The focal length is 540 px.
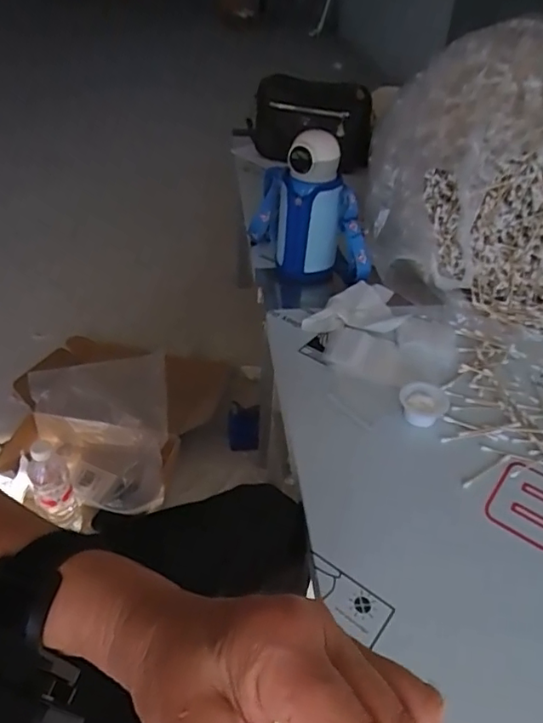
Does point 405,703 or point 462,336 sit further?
point 462,336

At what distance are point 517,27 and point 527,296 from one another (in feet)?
1.214

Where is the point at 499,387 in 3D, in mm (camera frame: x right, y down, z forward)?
(275, 31, 649)

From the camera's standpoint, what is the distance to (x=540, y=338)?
727 millimetres

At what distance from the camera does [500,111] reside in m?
0.713

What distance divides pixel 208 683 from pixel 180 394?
1264 mm

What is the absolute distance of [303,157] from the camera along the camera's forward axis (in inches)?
30.24

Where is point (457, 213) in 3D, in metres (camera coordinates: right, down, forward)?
(0.258, -0.206, 0.743)

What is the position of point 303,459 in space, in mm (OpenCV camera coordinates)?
(35, 108, 589)

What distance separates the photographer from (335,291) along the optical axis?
2.633 ft

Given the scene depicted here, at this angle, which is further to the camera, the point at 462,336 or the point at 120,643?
the point at 462,336

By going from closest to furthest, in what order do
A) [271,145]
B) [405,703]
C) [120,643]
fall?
1. [405,703]
2. [120,643]
3. [271,145]

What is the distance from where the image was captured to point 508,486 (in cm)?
54.2

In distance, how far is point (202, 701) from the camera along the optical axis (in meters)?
0.183

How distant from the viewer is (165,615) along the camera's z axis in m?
0.221

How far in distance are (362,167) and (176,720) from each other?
3.632 ft

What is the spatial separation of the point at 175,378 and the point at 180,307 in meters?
0.238

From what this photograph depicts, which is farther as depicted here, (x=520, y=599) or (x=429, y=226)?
(x=429, y=226)

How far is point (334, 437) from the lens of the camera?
0.600 meters

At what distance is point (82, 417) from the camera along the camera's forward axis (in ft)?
3.566

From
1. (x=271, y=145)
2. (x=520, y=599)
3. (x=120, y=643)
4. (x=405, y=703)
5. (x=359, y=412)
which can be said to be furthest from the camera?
(x=271, y=145)

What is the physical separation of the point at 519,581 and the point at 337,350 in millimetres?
329

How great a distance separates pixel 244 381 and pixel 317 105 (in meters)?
0.646
